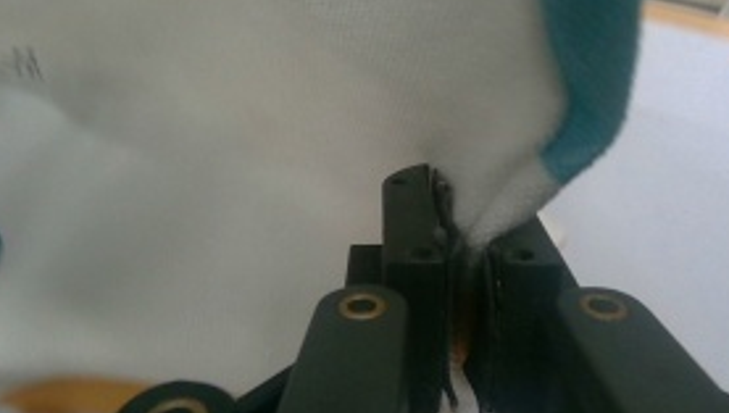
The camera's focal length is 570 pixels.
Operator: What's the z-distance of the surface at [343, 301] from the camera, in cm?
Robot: 7.3 centimetres.
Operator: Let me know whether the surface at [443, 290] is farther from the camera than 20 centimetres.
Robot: No.
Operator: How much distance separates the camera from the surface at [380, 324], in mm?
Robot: 68 millimetres.
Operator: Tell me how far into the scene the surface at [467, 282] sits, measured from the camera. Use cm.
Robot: 8.7 centimetres.
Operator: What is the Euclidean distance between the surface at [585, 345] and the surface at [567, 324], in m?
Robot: 0.005 metres.
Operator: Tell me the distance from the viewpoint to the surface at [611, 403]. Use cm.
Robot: 5.5 centimetres.
